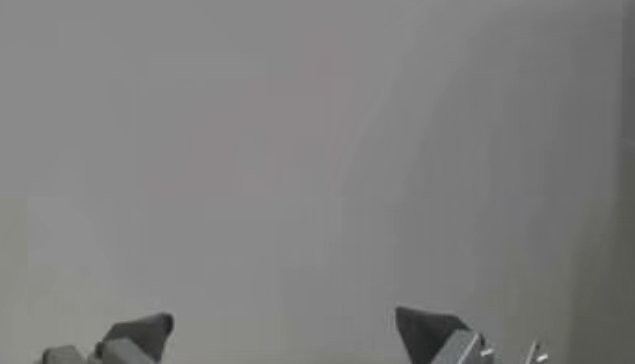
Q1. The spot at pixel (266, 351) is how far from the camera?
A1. About 571 mm

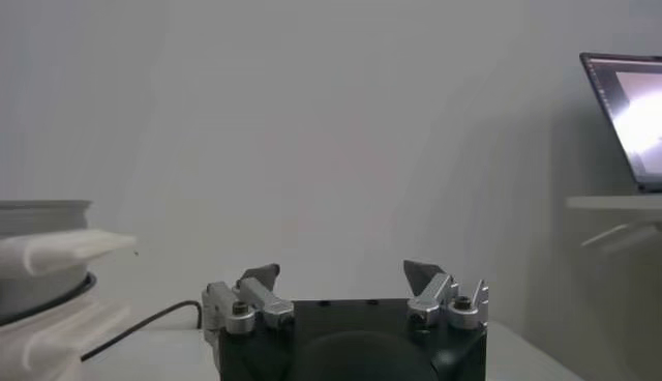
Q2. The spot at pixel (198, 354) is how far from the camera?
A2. About 479 mm

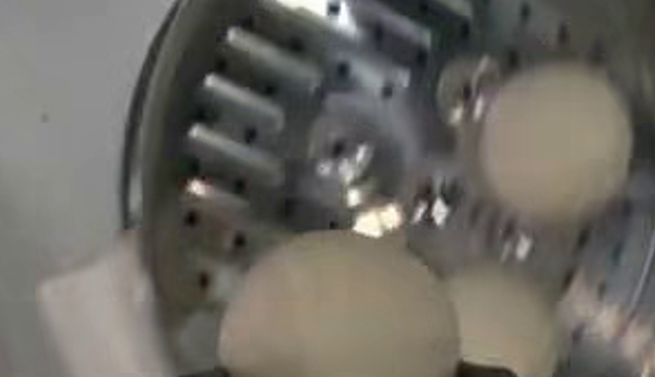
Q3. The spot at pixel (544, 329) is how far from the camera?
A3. About 344 mm

